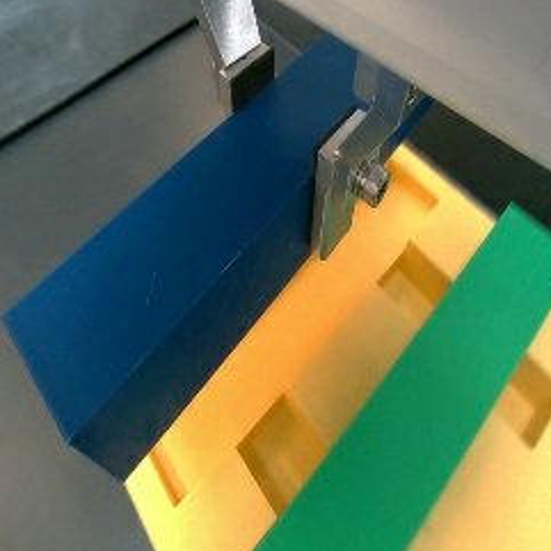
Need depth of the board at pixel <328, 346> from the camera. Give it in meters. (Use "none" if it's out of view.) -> The distance between the lens and the board at pixel <328, 346> is 0.189 m.
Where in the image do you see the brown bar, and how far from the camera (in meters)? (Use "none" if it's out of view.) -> none
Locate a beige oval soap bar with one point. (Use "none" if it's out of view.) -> none
